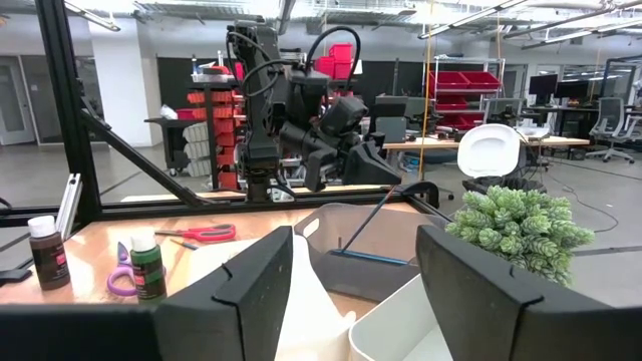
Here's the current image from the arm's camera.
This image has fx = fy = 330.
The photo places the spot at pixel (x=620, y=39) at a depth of 522.1cm.
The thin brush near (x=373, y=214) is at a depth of 51.3cm.
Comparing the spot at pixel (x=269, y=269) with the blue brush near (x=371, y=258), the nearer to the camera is the spot at pixel (x=269, y=269).
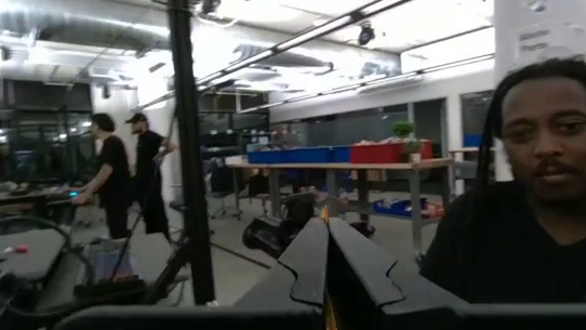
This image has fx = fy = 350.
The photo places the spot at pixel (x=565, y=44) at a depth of 211.9cm.
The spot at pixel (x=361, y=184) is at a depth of 369.5cm.
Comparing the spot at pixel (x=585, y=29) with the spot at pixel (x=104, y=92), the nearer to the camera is the spot at pixel (x=585, y=29).
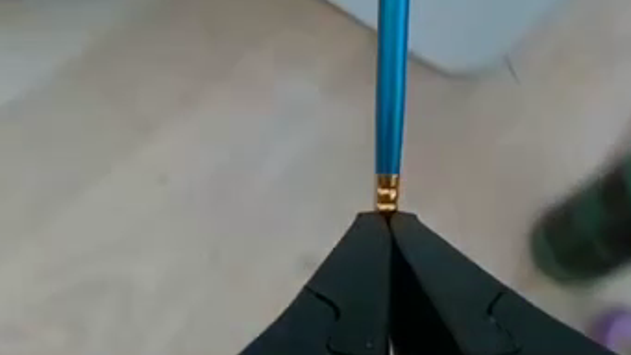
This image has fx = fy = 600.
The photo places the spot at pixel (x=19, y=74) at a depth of 24.0cm.
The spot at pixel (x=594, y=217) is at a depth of 19.8cm.
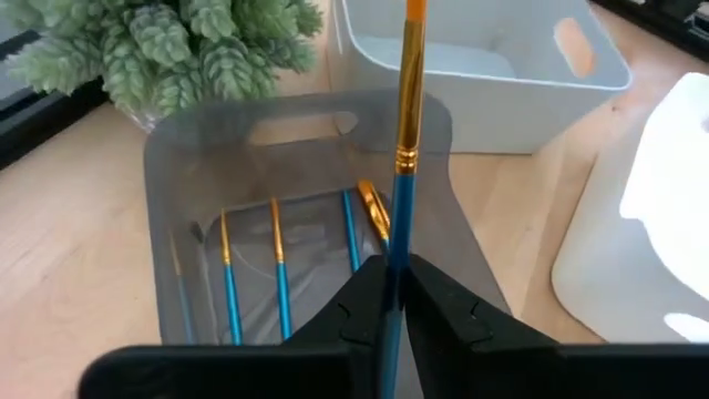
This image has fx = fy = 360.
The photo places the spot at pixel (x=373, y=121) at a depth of 19.6cm.
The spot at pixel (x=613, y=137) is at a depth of 33.6cm.
